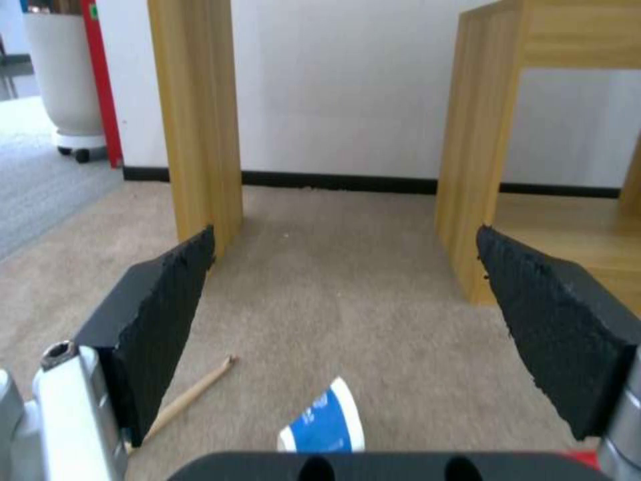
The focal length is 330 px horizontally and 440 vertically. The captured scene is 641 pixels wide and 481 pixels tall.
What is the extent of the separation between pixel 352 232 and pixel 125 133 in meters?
1.00

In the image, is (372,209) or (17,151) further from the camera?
(17,151)

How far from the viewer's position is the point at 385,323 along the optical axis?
70.8 centimetres

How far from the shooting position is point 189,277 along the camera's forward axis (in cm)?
10.5

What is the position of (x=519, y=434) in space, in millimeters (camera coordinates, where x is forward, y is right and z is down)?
(510, 311, 229)

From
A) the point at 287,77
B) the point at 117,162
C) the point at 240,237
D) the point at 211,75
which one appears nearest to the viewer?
the point at 211,75

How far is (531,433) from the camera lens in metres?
0.51

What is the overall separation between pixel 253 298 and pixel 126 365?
0.71 meters

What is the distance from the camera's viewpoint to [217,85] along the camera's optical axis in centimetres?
85.1

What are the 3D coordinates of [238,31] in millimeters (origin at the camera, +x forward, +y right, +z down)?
(1195, -311, -578)

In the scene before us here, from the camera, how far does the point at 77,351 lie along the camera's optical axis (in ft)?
0.23

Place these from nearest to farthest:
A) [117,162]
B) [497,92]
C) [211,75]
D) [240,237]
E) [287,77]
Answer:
1. [497,92]
2. [211,75]
3. [240,237]
4. [287,77]
5. [117,162]

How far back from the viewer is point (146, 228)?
3.415 ft

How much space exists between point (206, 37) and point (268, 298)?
1.606 feet

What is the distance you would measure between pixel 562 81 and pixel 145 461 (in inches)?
57.91

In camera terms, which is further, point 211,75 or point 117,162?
point 117,162

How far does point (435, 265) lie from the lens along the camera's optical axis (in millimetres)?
891

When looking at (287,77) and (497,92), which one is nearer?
(497,92)

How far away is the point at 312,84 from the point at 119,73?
0.76m

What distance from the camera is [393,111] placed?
1246 millimetres

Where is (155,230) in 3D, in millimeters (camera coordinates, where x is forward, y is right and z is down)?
(1026, -527, -23)

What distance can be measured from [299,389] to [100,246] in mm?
728

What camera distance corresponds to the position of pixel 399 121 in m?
1.25
